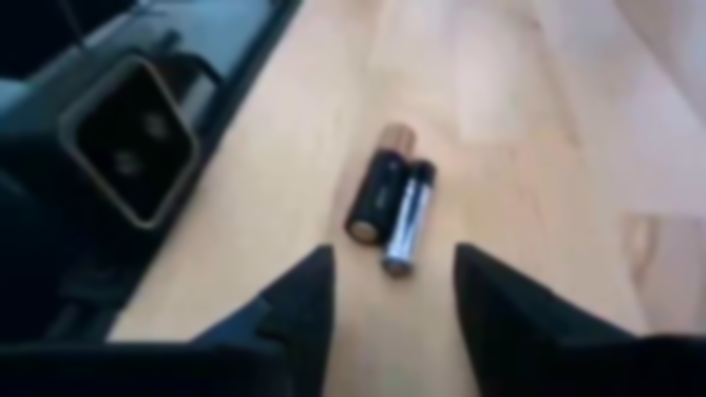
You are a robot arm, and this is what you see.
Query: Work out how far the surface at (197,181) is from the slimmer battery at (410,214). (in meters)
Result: 0.086
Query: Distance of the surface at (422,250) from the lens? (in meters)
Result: 0.124
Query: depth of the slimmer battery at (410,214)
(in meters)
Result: 0.124
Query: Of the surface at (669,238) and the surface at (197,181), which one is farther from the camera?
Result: surface at (197,181)
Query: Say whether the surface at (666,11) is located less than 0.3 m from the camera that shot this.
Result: yes
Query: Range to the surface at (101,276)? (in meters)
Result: 0.124
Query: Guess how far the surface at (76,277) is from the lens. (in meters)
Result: 0.124
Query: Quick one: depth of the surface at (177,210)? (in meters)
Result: 0.142
